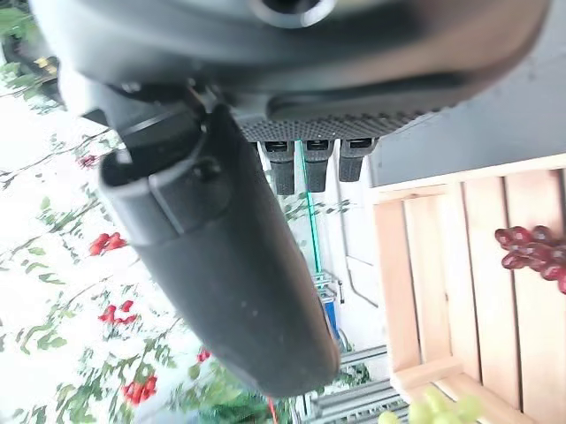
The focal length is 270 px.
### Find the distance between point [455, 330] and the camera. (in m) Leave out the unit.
0.438

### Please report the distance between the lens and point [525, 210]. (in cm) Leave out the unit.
30.8

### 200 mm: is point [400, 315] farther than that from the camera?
Yes.

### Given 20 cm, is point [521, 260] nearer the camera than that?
No.

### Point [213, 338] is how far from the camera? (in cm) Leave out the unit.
7.4

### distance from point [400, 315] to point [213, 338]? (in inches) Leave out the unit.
18.1

